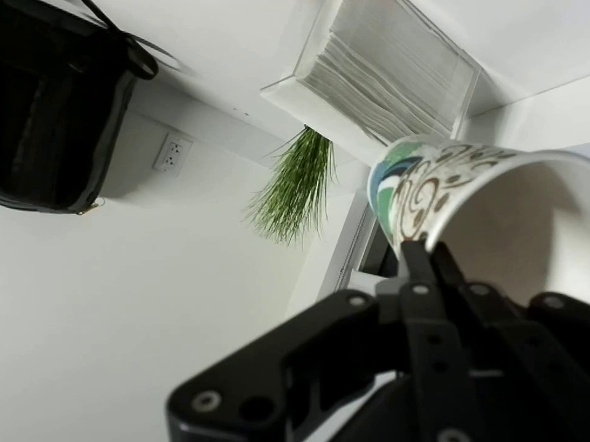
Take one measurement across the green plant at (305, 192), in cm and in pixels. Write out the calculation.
Real span ≈ 11.9 cm
Edges: (274, 174), (324, 203)
Apparent span = sqrt((324 - 274)^2 + (203 - 174)^2) = 58 px
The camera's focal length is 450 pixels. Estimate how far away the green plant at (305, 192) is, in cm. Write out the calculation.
Depth = focal length * real span / apparent span = 450 * 11.9 / 58 = 92.3 cm
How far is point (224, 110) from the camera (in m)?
1.277
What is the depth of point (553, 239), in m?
0.203
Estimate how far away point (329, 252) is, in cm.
120.9
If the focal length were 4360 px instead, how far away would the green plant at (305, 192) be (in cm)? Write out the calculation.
Depth = focal length * real span / apparent span = 4360 * 11.9 / 58 = 894.6 cm
